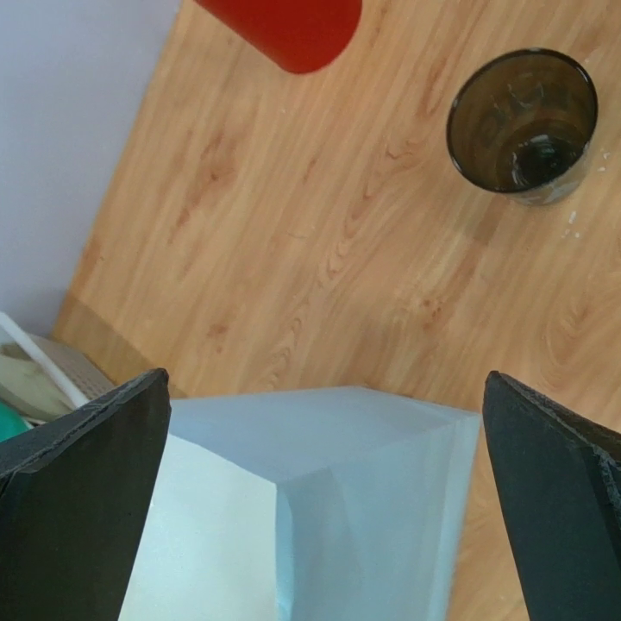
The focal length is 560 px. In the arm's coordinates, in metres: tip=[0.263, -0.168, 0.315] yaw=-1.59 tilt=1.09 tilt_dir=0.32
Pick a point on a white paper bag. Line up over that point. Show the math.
White paper bag: at (327, 499)
Spot straight below the gripper: (552, 384)
Gap right in the image ≈ -0.043 m
Gap up in the image ≈ -0.046 m
Image right, in the arm's axes = (cos(yaw), sin(yaw)) = (cos(-1.59), sin(-1.59)) = (-0.019, -1.000)
Image up, in the arm's axes = (-sin(yaw), cos(yaw)) = (1.000, -0.019)
Move = gap right * image right + gap up * image up = -0.043 * (-0.019, -1.000) + (-0.046) * (1.000, -0.019) = (-0.045, 0.044) m
Target = tip + move = (0.263, -0.168) + (-0.045, 0.044) = (0.218, -0.124) m
Length of the move = sqrt((-0.045)^2 + 0.044^2) = 0.063 m
Lined up before the move (within 0.02 m)? 0.063 >= 0.02, so no
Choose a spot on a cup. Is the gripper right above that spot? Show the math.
Cup: at (523, 123)
Spot straight below the gripper: (552, 384)
Gap right in the image ≈ -0.010 m
Gap up in the image ≈ 0.192 m
Image right, in the arm's axes = (cos(yaw), sin(yaw)) = (cos(-1.59), sin(-1.59)) = (-0.019, -1.000)
Image up, in the arm's axes = (-sin(yaw), cos(yaw)) = (1.000, -0.019)
Move = gap right * image right + gap up * image up = -0.010 * (-0.019, -1.000) + 0.192 * (1.000, -0.019) = (0.192, 0.006) m
Target = tip + move = (0.263, -0.168) + (0.192, 0.006) = (0.455, -0.162) m
Length of the move = sqrt(0.192^2 + 0.006^2) = 0.192 m
Lined up (within 0.02 m)? 0.192 >= 0.02, so no
